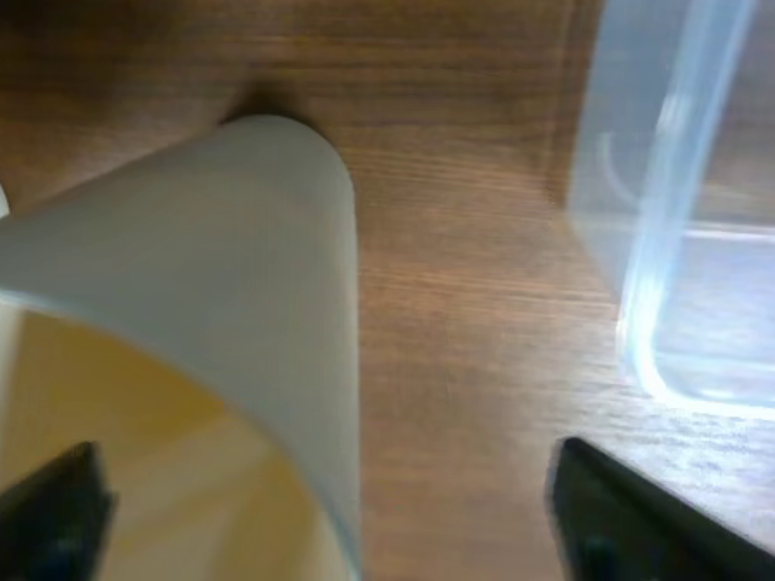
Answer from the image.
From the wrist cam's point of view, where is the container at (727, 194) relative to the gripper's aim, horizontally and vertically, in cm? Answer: 14.7 cm to the right, then 0.6 cm up
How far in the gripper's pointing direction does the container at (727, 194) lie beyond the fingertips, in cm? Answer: 13.0 cm
